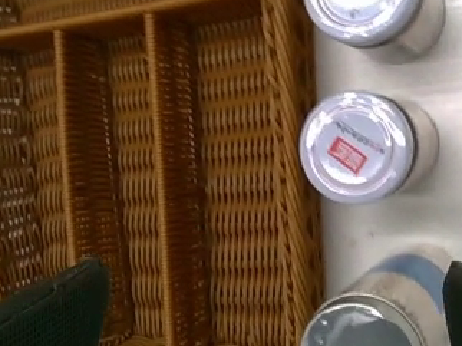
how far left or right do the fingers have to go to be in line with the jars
4.0 cm to the right
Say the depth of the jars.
29.6 cm
